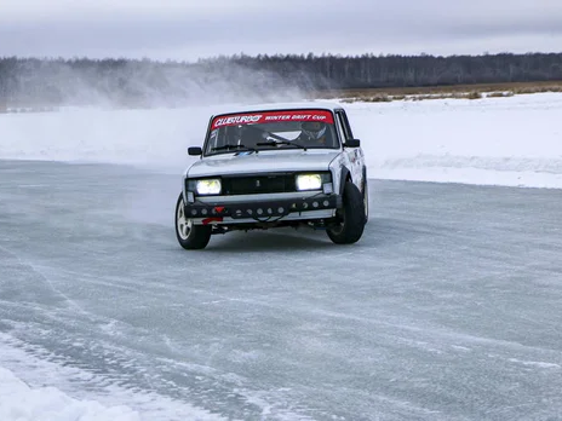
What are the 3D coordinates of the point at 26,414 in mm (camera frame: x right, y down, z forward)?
(-1165, 933, 4372)

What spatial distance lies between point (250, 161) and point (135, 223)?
3.42 metres

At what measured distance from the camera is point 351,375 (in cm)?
515

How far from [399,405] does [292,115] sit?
658 centimetres

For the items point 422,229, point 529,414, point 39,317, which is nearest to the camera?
point 529,414

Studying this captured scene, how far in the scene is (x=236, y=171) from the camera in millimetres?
9636

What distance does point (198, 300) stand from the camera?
7.43 metres

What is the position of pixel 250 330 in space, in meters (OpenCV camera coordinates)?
(-0.20, 0.80, 6.30)

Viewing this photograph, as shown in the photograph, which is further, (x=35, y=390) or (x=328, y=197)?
(x=328, y=197)

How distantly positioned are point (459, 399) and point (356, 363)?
0.88 meters

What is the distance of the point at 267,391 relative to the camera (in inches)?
192

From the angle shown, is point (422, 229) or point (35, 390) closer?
point (35, 390)

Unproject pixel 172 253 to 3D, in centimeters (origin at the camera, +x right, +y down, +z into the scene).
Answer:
(-115, 46, 1008)

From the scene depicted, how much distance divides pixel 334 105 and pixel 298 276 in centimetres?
358

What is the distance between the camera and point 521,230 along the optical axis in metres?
11.3

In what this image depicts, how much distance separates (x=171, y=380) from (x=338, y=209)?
4.90 meters

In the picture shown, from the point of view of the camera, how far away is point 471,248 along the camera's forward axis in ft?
32.5

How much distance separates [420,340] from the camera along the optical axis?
5940 mm

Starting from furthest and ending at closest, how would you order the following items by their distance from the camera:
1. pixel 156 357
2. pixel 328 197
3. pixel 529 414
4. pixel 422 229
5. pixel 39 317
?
pixel 422 229 > pixel 328 197 > pixel 39 317 > pixel 156 357 > pixel 529 414

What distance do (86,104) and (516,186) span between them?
115 feet

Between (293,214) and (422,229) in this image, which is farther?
(422,229)

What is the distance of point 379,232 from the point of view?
11281mm

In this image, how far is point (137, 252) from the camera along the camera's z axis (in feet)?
33.5
